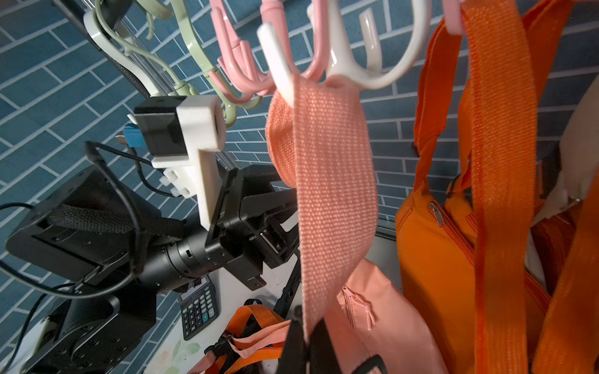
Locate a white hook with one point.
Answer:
(343, 69)

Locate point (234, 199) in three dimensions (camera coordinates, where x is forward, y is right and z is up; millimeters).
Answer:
(180, -58, -5)

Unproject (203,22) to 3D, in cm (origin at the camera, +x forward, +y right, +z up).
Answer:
(40.1, -18.9, 30.5)

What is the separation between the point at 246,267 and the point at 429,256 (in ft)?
0.926

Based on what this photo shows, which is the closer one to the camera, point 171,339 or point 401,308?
point 401,308

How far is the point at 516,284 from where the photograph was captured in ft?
0.442

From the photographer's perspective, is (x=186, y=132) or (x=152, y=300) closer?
(x=186, y=132)

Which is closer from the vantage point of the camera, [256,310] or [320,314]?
[320,314]

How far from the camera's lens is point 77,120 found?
0.494 metres

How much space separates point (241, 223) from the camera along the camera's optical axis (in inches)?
6.72

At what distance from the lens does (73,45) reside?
47.6 cm

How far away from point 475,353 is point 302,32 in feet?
1.332

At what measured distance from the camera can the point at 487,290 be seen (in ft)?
0.458

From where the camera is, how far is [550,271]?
0.923 feet

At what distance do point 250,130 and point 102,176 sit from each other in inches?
18.86

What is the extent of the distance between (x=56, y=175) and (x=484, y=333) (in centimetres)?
77.7

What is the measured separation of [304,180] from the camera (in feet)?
0.257

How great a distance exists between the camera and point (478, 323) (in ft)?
0.502
